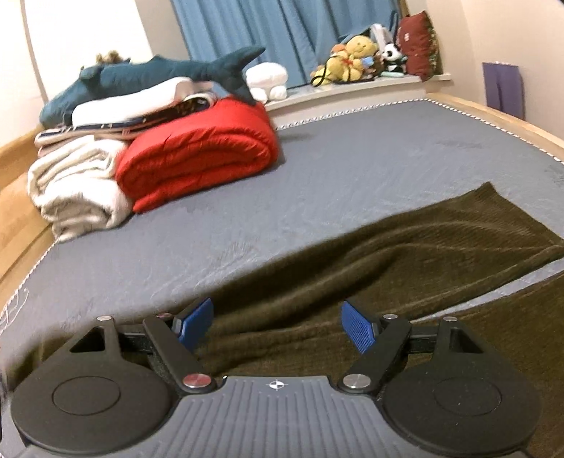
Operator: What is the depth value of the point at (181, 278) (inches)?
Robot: 20.7 in
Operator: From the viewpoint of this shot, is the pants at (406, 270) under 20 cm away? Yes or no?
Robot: no
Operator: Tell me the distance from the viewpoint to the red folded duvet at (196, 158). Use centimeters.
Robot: 83.3 cm
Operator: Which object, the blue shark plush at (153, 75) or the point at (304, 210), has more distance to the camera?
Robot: the blue shark plush at (153, 75)
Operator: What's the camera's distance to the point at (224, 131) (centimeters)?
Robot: 78.4 cm
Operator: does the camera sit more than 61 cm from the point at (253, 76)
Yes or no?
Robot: yes
